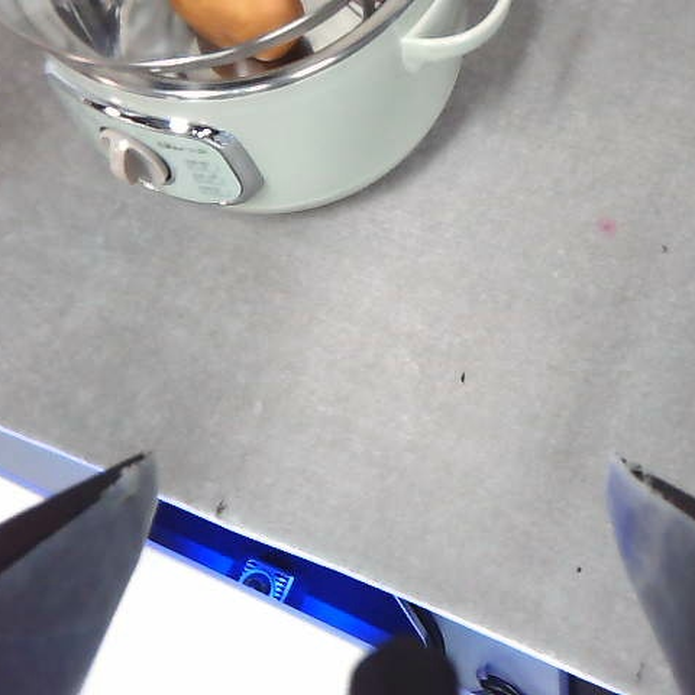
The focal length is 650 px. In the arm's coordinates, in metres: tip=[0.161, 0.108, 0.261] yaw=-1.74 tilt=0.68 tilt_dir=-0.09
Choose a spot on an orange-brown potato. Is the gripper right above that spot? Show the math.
Orange-brown potato: at (236, 22)
Going straight down, the gripper lands at: (419, 524)
Error right in the picture: about -0.096 m
Error up in the picture: about 0.260 m
Picture right, in the arm's axes = (cos(yaw), sin(yaw)) = (cos(-1.74), sin(-1.74)) = (-0.168, -0.986)
Picture up, in the arm's axes = (-sin(yaw), cos(yaw)) = (0.986, -0.168)
Move = error right * picture right + error up * picture up = -0.096 * (-0.168, -0.986) + 0.260 * (0.986, -0.168) = (0.272, 0.051) m
Target = tip + move = (0.161, 0.108) + (0.272, 0.051) = (0.433, 0.159) m
Distance to move = sqrt(0.272^2 + 0.051^2) = 0.277 m
Lined up (within 0.02 m)? 0.277 >= 0.02, so no
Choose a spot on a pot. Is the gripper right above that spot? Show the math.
Pot: at (313, 122)
Going straight down, the gripper lands at: (419, 524)
Error right in the picture: about -0.051 m
Error up in the picture: about 0.191 m
Picture right, in the arm's axes = (cos(yaw), sin(yaw)) = (cos(-1.74), sin(-1.74)) = (-0.168, -0.986)
Picture up, in the arm's axes = (-sin(yaw), cos(yaw)) = (0.986, -0.168)
Move = error right * picture right + error up * picture up = -0.051 * (-0.168, -0.986) + 0.191 * (0.986, -0.168) = (0.197, 0.018) m
Target = tip + move = (0.161, 0.108) + (0.197, 0.018) = (0.358, 0.126) m
Distance to move = sqrt(0.197^2 + 0.018^2) = 0.198 m
Lined up (within 0.02 m)? 0.198 >= 0.02, so no
